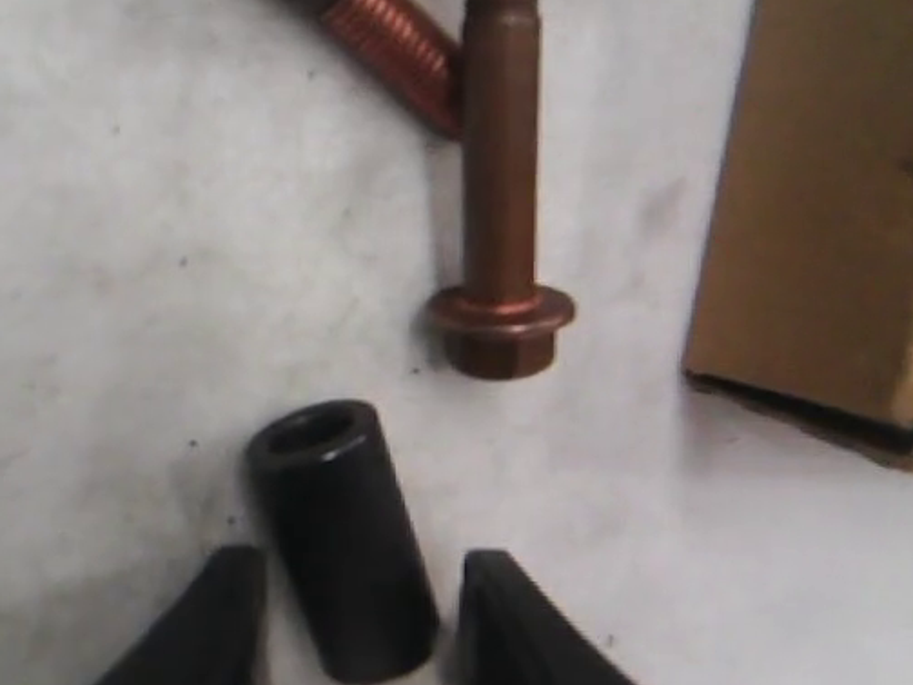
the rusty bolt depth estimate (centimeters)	11
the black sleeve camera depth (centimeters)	11
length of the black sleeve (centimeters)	4
